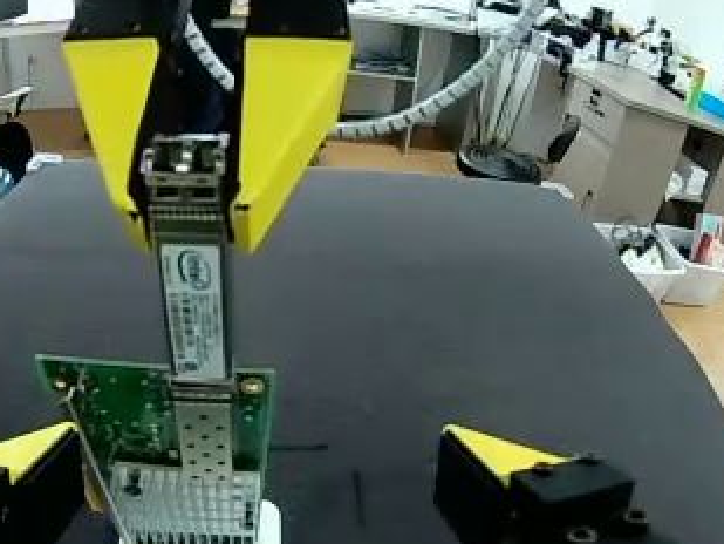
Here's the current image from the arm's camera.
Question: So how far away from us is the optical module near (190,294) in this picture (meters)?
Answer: 0.103

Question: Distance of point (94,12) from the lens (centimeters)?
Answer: 10.8

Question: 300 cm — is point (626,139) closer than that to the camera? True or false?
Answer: true

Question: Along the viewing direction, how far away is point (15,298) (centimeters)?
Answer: 31.8

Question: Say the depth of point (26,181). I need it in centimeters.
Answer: 46.1

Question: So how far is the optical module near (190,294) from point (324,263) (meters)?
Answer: 0.321

